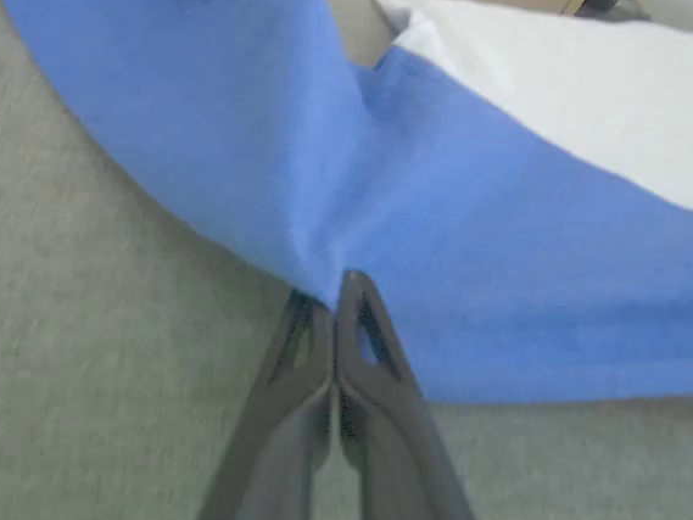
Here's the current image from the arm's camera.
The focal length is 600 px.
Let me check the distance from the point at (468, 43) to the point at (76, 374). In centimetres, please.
Approx. 18.2 cm.
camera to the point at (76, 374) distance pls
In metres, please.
Approx. 0.132 m.
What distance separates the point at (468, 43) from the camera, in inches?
Approx. 9.1 in.
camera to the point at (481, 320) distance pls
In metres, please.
Approx. 0.162 m.
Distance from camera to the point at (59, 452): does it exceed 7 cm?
Yes.
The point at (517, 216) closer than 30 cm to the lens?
Yes.
